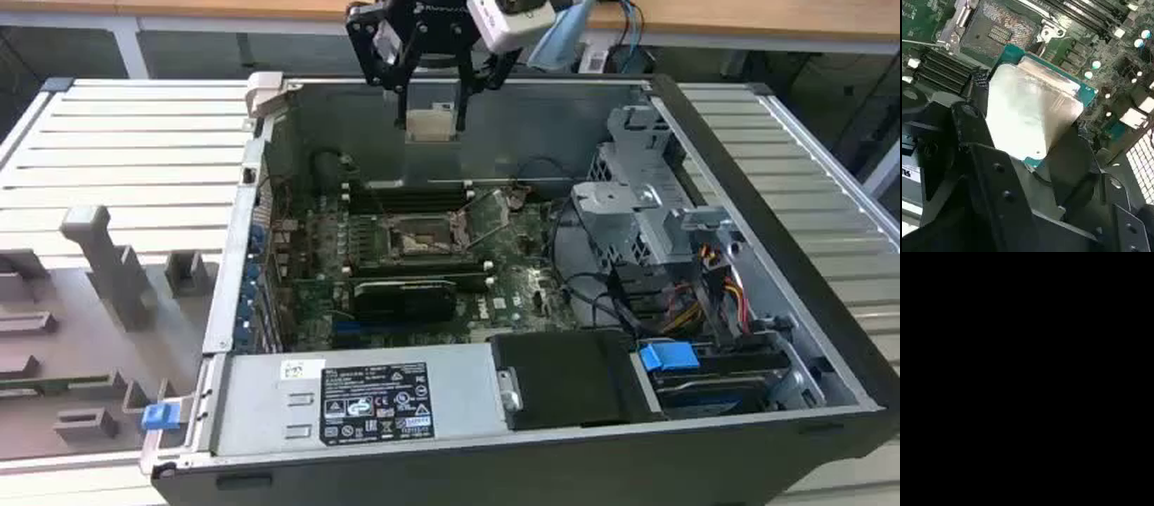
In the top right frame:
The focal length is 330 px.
Q: Does the spot at pixel [999, 123] appear closer to the camera than the spot at pixel [951, 49] in this picture?
A. Yes B. No
A: A. Yes
Q: The spot at pixel [929, 7] vs the spot at pixel [903, 210]: is the first one nearer the camera?
A. Yes B. No
A: B. No
Q: Estimate, in the real 3D scene, the distance from the cpu cover at [925, 4] to the spot at pixel [903, 210].
A. 1.6 inches B. 7.0 inches C. 0.8 inches D. 3.4 inches
A: B. 7.0 inches
Q: What distance is the spot at pixel [1110, 70] from the camera at?
A. 13.0 inches B. 26.3 inches C. 53.4 inches
A: A. 13.0 inches
Q: depth from camera for the cpu cover at [925, 4]
A. 11.3 inches B. 6.6 inches
A: A. 11.3 inches
Q: What distance is the spot at pixel [1009, 171] from the camera at?
A. 3.4 inches B. 5.5 inches C. 2.1 inches D. 9.1 inches
A: A. 3.4 inches
Q: For this image, determine the depth of the spot at pixel [1105, 85].
A. 5.1 inches B. 8.2 inches C. 13.3 inches D. 21.7 inches
A: C. 13.3 inches
